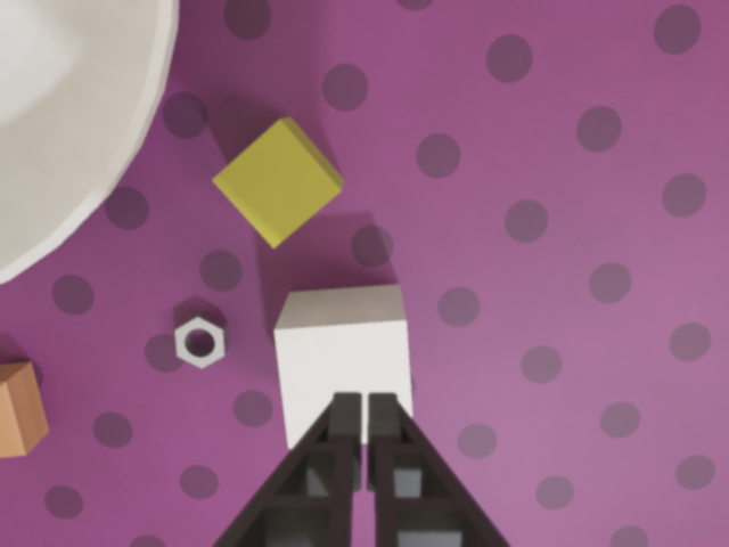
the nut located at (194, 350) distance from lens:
225 millimetres
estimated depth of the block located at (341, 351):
189 millimetres
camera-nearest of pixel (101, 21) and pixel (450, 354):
pixel (101, 21)
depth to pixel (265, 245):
220 millimetres
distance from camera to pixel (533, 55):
204 millimetres
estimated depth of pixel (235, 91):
207 millimetres
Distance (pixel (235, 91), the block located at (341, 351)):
90 millimetres
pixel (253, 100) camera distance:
208 millimetres
